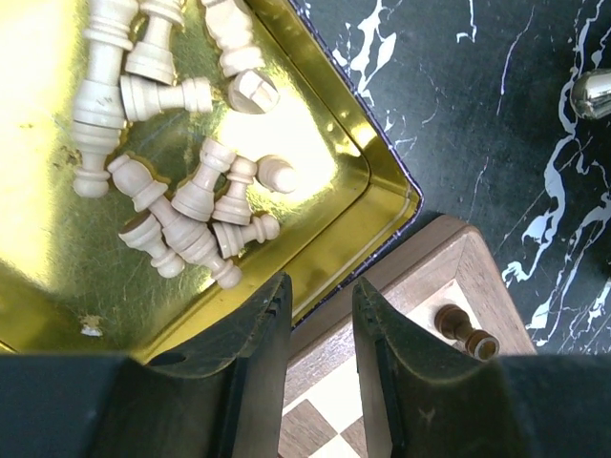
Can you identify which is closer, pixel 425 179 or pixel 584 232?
pixel 425 179

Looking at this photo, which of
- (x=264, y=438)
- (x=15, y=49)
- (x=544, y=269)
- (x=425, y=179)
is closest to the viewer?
(x=264, y=438)

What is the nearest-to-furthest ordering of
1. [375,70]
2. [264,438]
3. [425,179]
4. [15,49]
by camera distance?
[264,438] → [15,49] → [375,70] → [425,179]

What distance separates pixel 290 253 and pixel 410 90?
0.097 metres

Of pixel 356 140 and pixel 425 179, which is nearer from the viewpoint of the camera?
pixel 356 140

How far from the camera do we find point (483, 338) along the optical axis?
179 millimetres

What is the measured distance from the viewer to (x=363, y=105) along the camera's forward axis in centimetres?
17.1

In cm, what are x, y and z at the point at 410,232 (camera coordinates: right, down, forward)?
(5.5, 0.2, 21.3)

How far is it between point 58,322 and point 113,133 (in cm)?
8.7

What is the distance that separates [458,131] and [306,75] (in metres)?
0.085

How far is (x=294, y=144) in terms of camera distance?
0.185m

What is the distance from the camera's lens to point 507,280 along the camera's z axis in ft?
0.789

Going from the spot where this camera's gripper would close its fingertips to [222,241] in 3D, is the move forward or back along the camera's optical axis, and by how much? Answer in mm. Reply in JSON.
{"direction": "forward", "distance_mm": 24}

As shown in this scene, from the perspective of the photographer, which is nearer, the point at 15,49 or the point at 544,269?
the point at 15,49

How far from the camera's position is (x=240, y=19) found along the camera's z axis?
0.502 feet

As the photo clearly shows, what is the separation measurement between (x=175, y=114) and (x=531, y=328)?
24.3cm

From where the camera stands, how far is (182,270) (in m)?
0.186

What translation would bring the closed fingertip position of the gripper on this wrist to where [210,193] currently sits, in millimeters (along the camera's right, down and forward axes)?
(-44, -34, 20)

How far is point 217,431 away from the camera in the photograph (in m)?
0.057

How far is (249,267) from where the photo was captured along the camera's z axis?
0.630 feet

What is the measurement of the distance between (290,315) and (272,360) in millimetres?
42

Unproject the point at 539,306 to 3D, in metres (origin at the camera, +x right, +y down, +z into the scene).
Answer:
(0.149, 0.049, 0.253)

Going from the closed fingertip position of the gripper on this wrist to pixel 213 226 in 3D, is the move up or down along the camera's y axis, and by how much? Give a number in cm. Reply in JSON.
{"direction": "up", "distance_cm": 2.0}

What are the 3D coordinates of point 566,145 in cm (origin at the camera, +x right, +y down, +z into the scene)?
(14.8, -4.8, 22.6)

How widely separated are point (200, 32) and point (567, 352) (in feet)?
0.966

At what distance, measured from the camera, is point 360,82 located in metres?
0.188

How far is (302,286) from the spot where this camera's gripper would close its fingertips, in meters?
0.036
